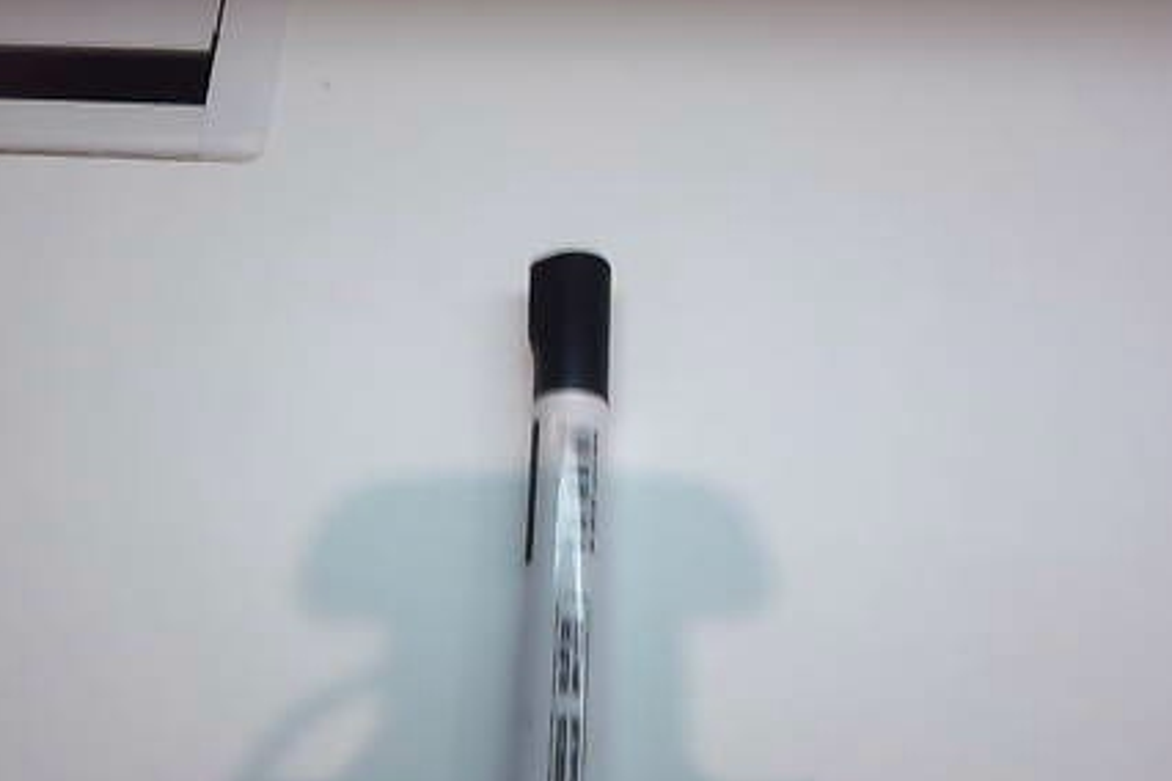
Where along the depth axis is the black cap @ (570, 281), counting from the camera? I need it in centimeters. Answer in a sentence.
The estimated depth of the black cap @ (570, 281) from the camera is 25.2 centimeters.
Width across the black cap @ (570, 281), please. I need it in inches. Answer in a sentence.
Side to side, the width of the black cap @ (570, 281) is about 0.6 inches.
